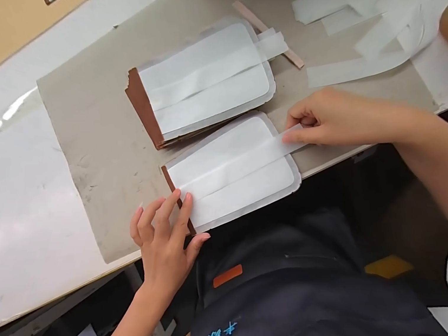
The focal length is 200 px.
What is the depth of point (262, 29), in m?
0.30
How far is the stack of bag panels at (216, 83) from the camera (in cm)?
30.2
